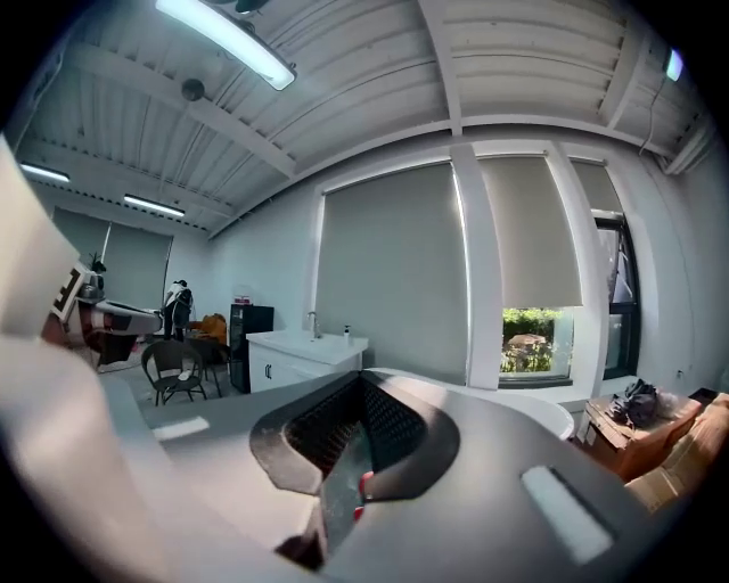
> checking depth order, the spot at pixel (504,236) or the spot at pixel (265,286) nearer the camera? Answer in a sentence.
Measured from the camera, the closer of the spot at pixel (504,236) and the spot at pixel (265,286) is the spot at pixel (504,236).
> checking depth order, the spot at pixel (276,159) or the spot at pixel (279,341) nearer the camera? Answer in a sentence.
Measured from the camera, the closer of the spot at pixel (276,159) and the spot at pixel (279,341) is the spot at pixel (279,341).
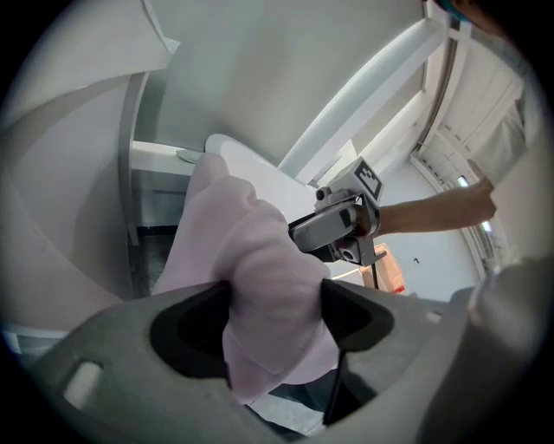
> checking depth order, the spot at pixel (329,154) or the spot at pixel (183,188) nearer the camera? Answer in a sentence.
Measured from the camera, the closer of the spot at pixel (329,154) and the spot at pixel (183,188) is the spot at pixel (183,188).
> checking depth order, the spot at pixel (333,161) or the spot at pixel (378,187) nearer the camera? Answer in a sentence.
Measured from the camera, the closer of the spot at pixel (333,161) and the spot at pixel (378,187) is the spot at pixel (378,187).
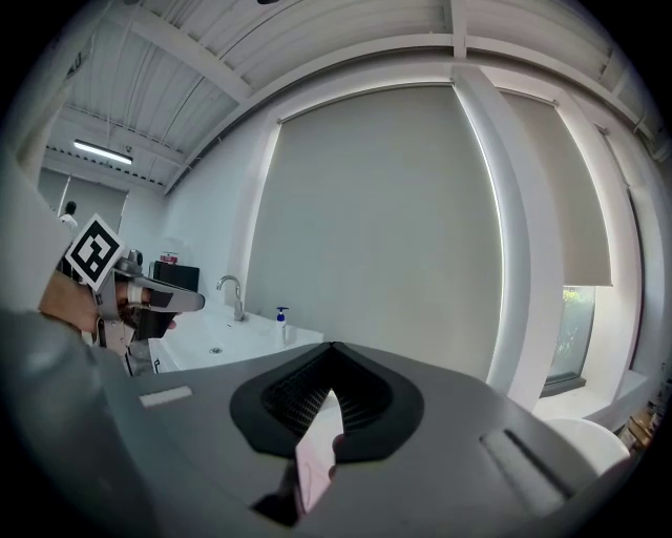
> checking depth order, the spot at pixel (450,357) or the spot at pixel (408,136) nearer the camera? Answer in a sentence.
Measured from the camera, the closer of the spot at pixel (450,357) and the spot at pixel (408,136) is the spot at pixel (450,357).
